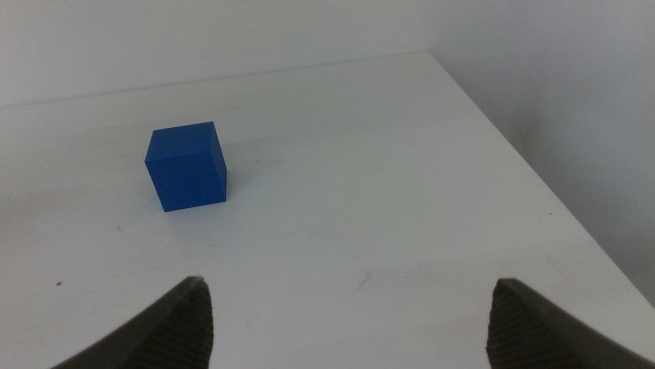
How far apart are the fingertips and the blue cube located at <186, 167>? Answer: 273mm
